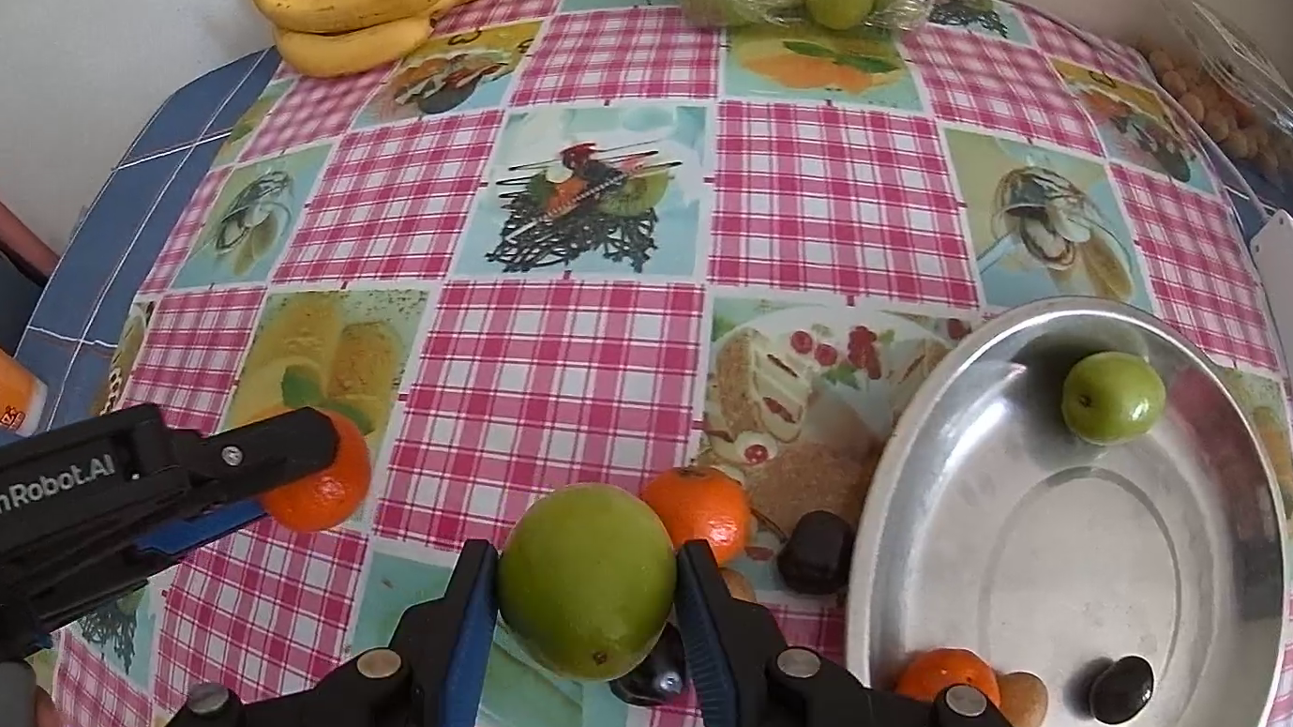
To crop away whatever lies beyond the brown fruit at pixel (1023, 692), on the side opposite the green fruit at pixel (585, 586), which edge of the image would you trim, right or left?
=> right
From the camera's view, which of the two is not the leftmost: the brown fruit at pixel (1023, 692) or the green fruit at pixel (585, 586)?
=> the brown fruit
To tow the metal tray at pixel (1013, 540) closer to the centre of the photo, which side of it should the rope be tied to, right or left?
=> left
